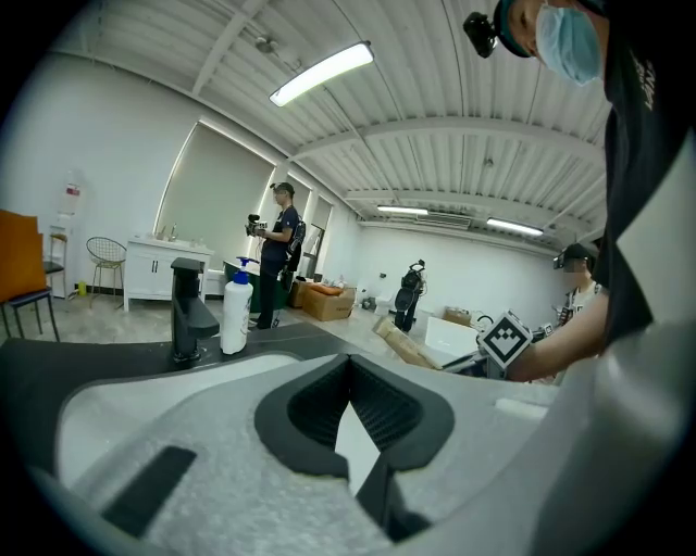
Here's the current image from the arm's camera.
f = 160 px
**Question:** At what distance from the camera does point x=358, y=237 appear?
**Answer:** Around 534 cm.

**Question:** Distance of point x=410, y=345 from the lens?
**Answer:** Around 32 cm.

**Question:** What depth does the camera see point x=302, y=314 at?
**Answer:** Around 284 cm.

**Question:** Depth reading at point x=351, y=186?
**Answer:** Around 377 cm.

**Question:** between point x=320, y=235 and point x=442, y=338 which is further from camera
**Answer:** Point x=320, y=235.

